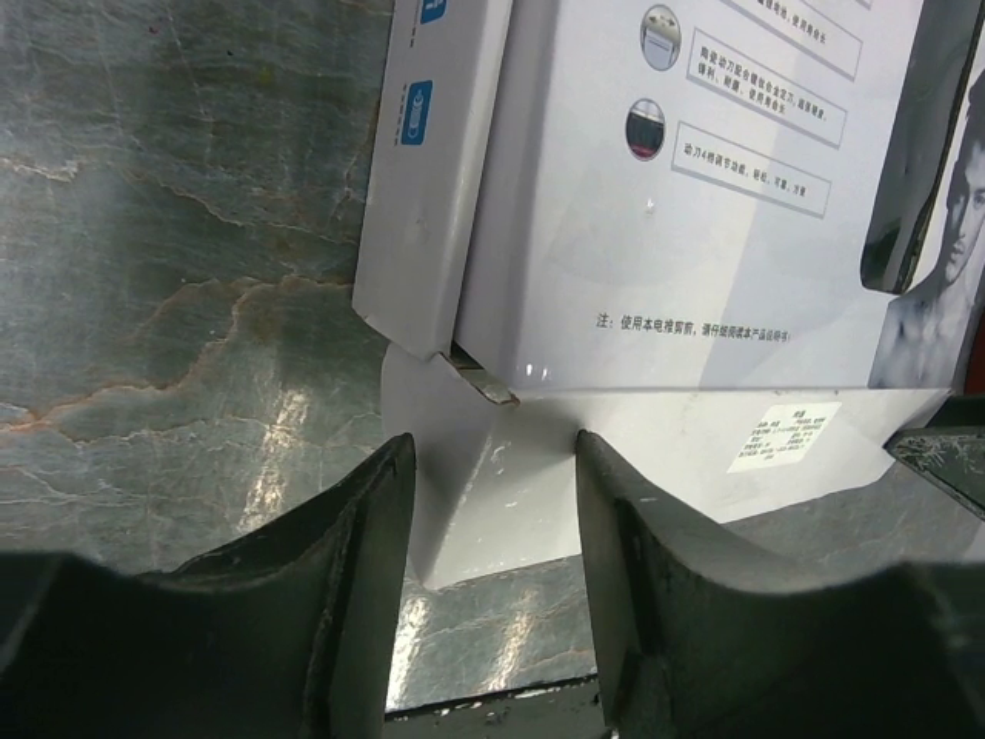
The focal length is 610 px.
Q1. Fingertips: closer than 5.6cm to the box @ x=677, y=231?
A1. No.

